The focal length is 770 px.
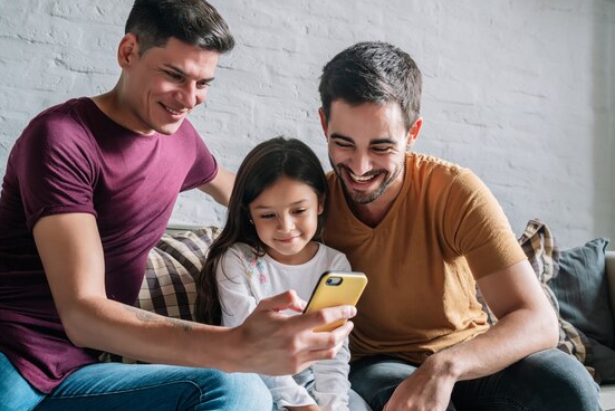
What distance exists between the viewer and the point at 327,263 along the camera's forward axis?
172cm

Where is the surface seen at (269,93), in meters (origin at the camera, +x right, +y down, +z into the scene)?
(-0.12, -0.36, 2.50)

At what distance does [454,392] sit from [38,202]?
954mm

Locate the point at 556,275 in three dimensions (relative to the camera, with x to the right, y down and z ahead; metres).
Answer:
(0.74, 0.21, 2.29)

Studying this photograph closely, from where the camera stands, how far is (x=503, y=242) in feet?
5.27

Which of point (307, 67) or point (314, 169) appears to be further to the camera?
point (307, 67)

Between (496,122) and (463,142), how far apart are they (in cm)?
17

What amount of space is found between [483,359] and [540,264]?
0.86 m

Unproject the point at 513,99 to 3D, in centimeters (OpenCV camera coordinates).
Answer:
(79, -40, 294)

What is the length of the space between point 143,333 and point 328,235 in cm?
66

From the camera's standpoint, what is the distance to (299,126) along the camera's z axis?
254 centimetres

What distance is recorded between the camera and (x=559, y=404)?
1447 millimetres

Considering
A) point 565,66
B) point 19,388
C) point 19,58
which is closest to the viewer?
point 19,388

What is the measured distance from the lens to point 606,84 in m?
3.10

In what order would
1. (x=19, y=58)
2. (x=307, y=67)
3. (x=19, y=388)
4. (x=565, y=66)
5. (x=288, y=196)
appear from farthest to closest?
(x=565, y=66) → (x=307, y=67) → (x=19, y=58) → (x=288, y=196) → (x=19, y=388)

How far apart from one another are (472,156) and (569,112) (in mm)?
509

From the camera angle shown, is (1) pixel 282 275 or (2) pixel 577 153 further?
(2) pixel 577 153

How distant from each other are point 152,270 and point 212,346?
2.14 ft

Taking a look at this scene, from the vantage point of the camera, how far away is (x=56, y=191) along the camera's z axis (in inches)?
54.4

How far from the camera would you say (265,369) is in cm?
117

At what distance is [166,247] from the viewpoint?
1907 mm

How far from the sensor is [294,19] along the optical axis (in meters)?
2.54

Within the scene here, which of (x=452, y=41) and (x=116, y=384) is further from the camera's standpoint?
(x=452, y=41)
